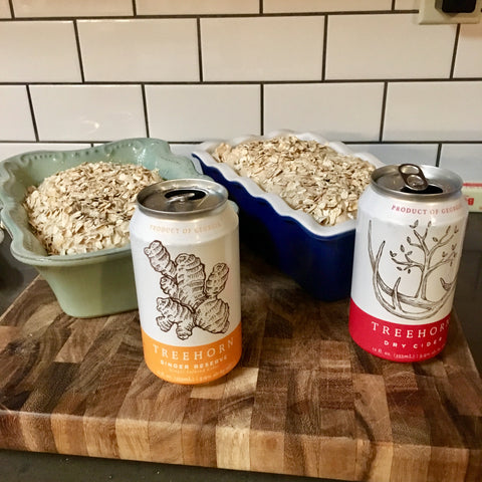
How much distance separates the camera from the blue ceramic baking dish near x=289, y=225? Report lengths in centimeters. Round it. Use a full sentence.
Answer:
In camera coordinates, the blue ceramic baking dish near x=289, y=225 has a depth of 61 centimeters.
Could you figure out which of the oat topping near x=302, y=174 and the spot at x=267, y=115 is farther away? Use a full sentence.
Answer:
Out of the oat topping near x=302, y=174 and the spot at x=267, y=115, the one further from the camera is the spot at x=267, y=115.
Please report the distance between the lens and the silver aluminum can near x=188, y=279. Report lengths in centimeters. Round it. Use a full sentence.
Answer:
The camera sees the silver aluminum can near x=188, y=279 at a depth of 51 centimeters.
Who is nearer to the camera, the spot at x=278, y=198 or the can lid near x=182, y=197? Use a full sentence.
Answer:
Between the spot at x=278, y=198 and the can lid near x=182, y=197, the one closer to the camera is the can lid near x=182, y=197.
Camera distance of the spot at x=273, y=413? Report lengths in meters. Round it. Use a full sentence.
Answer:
Looking through the camera, the spot at x=273, y=413 is about 0.52 meters away.
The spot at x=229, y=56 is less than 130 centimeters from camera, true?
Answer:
Yep.
